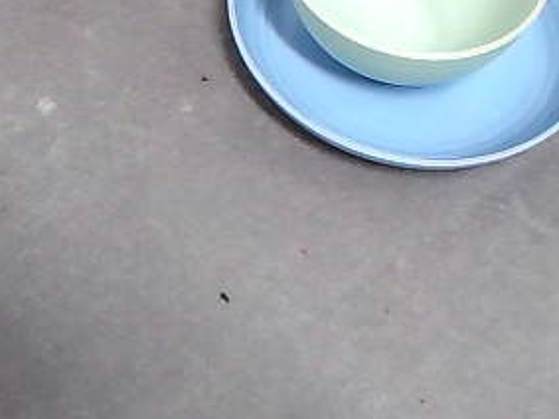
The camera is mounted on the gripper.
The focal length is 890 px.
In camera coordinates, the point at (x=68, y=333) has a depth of 396 millimeters.
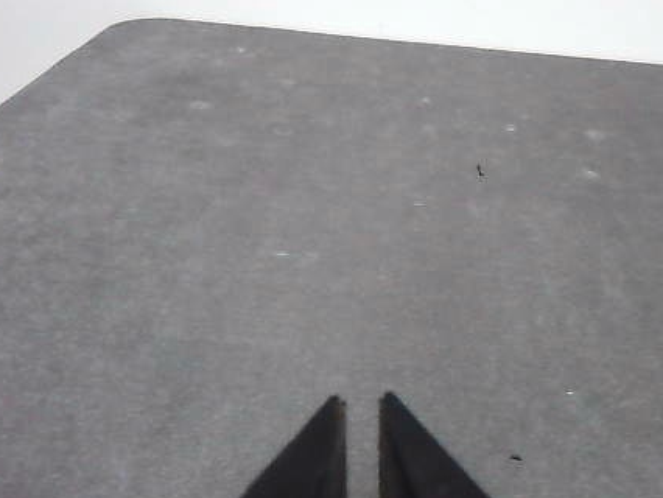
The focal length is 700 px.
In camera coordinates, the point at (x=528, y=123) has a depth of 547 millimeters.
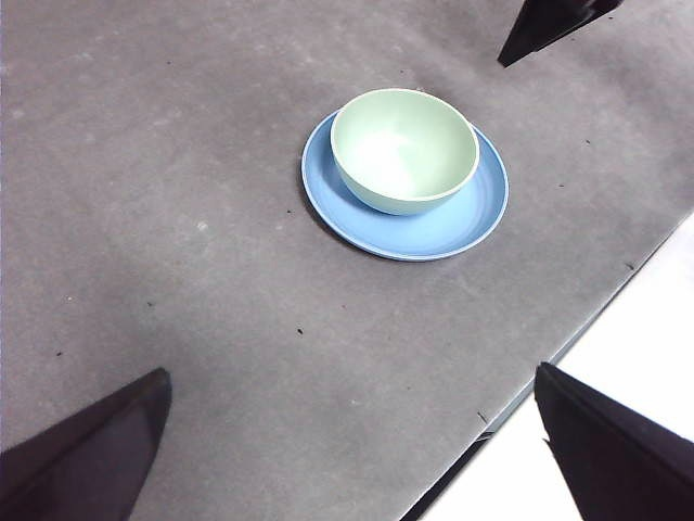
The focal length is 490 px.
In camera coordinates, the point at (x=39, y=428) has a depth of 349 millimeters.
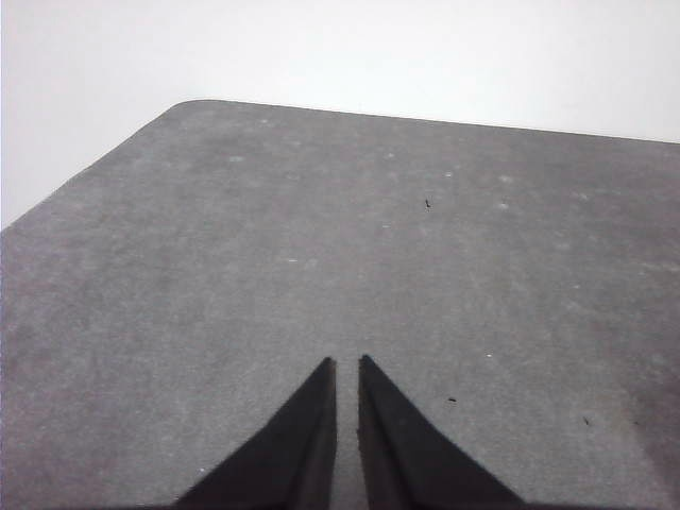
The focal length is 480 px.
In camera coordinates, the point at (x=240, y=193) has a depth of 468 millimeters.
